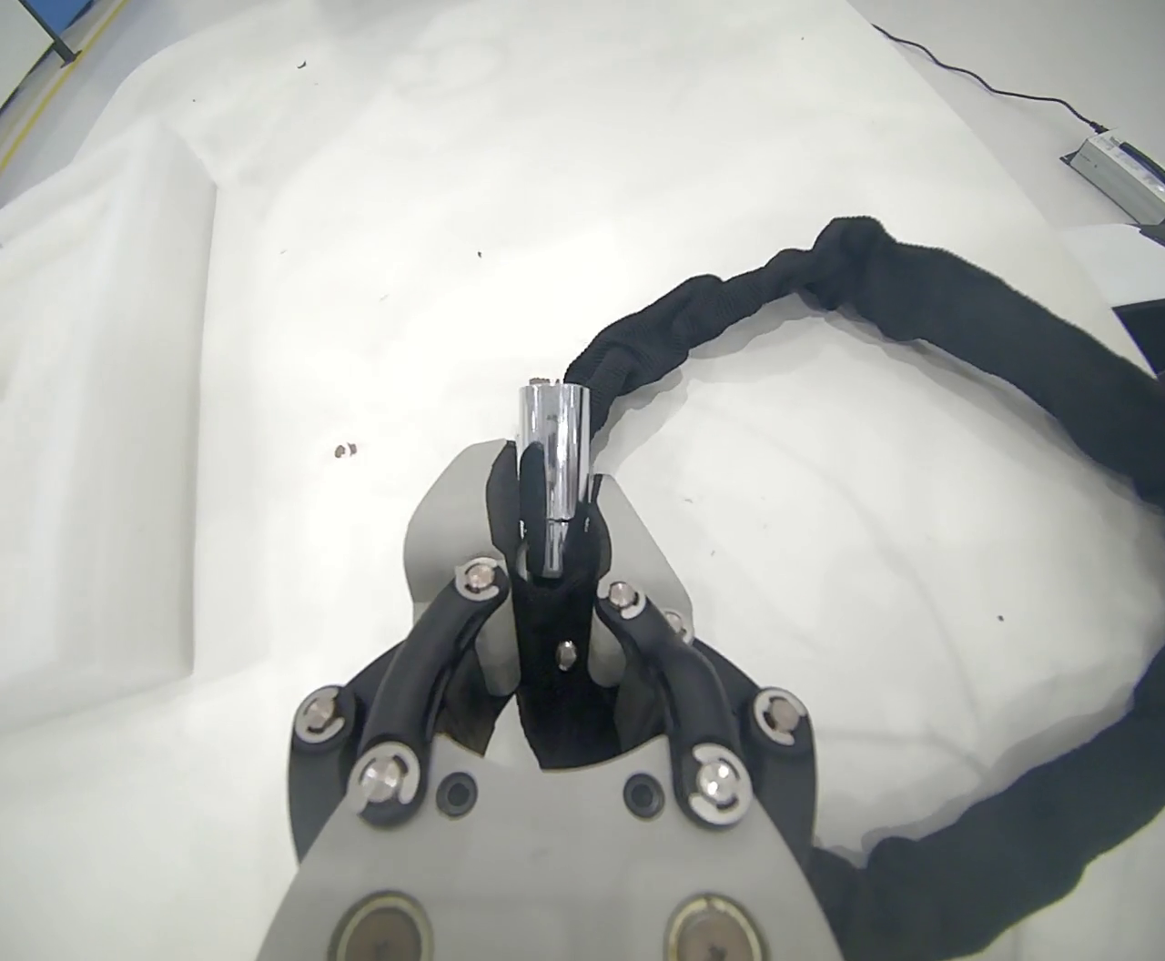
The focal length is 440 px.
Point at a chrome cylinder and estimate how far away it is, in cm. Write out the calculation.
Position in the image: (552, 411)
Edges: (553, 382), (553, 577)
Span in the image = 577 − 382 = 195 px
Actual span ≈ 5.1 cm
Distance = focal length × actual span ÷ span in the image = 440 × 5.1 ÷ 195 = 11.5 cm
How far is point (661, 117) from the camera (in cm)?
20.6
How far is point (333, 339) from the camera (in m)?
0.186
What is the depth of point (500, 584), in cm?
8.9
